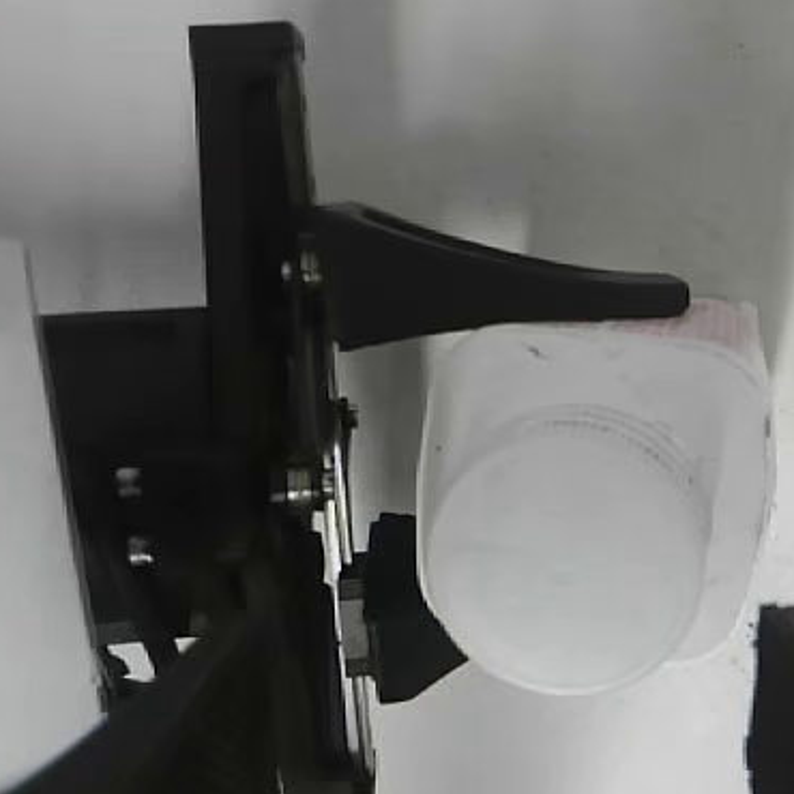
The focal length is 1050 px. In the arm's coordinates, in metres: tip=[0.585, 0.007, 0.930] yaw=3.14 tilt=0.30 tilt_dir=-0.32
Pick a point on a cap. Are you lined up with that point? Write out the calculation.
Cap: at (565, 539)
Spot straight below the gripper: (563, 595)
Gap right in the picture: about 0.000 m
Gap up in the picture: about 0.008 m
Picture right, in the arm's axes = (cos(yaw), sin(yaw)) = (cos(3.14), sin(3.14)) = (-1.000, 0.002)
Picture up, in the arm's axes = (-sin(yaw), cos(yaw)) = (-0.002, -1.000)
Move = gap right * picture right + gap up * picture up = 0.000 * (-1.000, 0.002) + 0.008 * (-0.002, -1.000) = (0.000, -0.008) m
New position = tip + move = (0.585, 0.007) + (0.000, -0.008) = (0.585, -0.001) m
Length of the move = sqrt(0.000^2 + (-0.008)^2) = 0.008 m
Lined up (within 0.02 m)? 0.008 < 0.02, so yes
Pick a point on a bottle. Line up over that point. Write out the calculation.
Bottle: at (734, 451)
Spot straight below the gripper: (563, 595)
Gap right in the picture: about 0.021 m
Gap up in the picture: about 0.013 m
Picture right, in the arm's axes = (cos(yaw), sin(yaw)) = (cos(3.14), sin(3.14)) = (-1.000, 0.002)
Picture up, in the arm's axes = (-sin(yaw), cos(yaw)) = (-0.002, -1.000)
Move = gap right * picture right + gap up * picture up = 0.021 * (-1.000, 0.002) + 0.013 * (-0.002, -1.000) = (-0.021, -0.013) m
New position = tip + move = (0.585, 0.007) + (-0.021, -0.013) = (0.564, -0.006) m
Length of the move = sqrt((-0.021)^2 + (-0.013)^2) = 0.025 m
Already lined up (within 0.02 m)? 0.025 >= 0.02, so no
